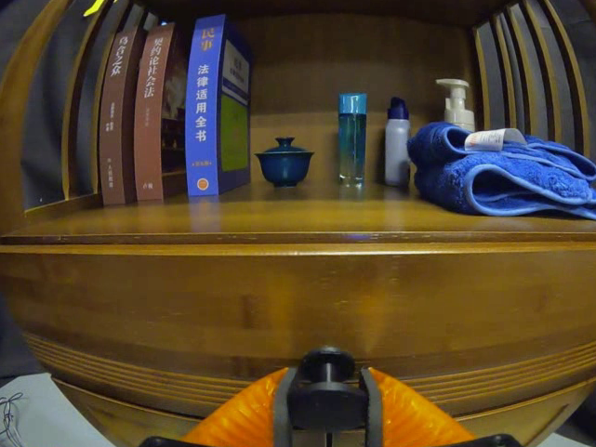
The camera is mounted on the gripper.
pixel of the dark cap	x=399, y=109
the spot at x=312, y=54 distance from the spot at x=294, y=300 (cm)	49.4
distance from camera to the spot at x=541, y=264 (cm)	12.6
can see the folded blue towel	yes
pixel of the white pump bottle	x=456, y=103
